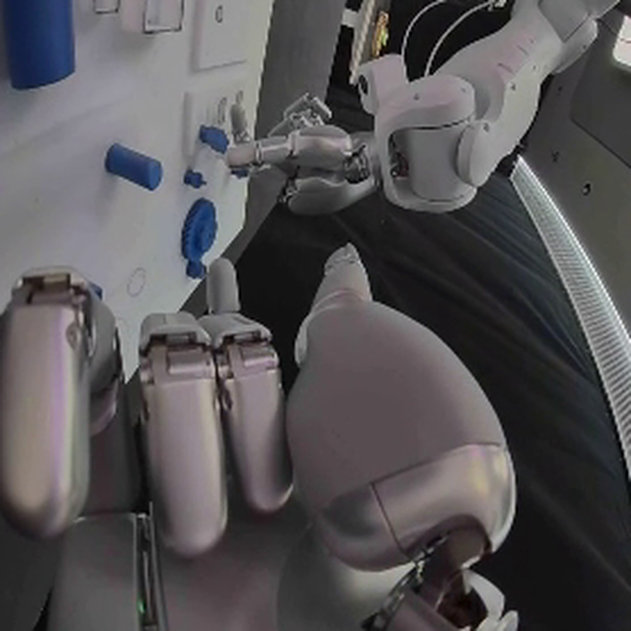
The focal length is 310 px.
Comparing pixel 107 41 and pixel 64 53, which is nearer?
pixel 64 53

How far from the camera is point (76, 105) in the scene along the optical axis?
0.396 ft

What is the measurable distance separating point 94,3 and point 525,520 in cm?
113.4

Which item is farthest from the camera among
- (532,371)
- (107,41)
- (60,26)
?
(532,371)

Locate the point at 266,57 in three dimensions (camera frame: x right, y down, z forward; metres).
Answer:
(-0.062, -0.269, 0.340)

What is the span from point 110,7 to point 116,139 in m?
0.071

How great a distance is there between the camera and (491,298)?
1.281m

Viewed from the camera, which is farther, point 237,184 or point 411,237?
point 411,237

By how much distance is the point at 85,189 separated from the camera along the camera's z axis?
14.9cm

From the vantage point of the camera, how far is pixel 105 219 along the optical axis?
0.575 feet

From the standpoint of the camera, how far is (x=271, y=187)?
1.872ft

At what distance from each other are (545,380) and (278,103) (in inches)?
50.84

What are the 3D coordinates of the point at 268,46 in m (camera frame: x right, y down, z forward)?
(-0.059, -0.280, 0.335)

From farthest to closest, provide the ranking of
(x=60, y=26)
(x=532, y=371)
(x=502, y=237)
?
(x=502, y=237) > (x=532, y=371) > (x=60, y=26)

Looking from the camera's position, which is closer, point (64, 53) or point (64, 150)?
point (64, 53)

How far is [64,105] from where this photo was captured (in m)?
0.113

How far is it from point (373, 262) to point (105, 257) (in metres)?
1.055

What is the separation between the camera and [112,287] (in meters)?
0.211

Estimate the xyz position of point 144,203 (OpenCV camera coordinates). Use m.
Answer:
(-0.137, -0.070, 0.214)

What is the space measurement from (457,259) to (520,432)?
72.8 centimetres

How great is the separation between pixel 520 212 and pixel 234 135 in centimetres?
268.5

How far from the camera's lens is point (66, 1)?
0.071m

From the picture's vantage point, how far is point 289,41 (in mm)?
385
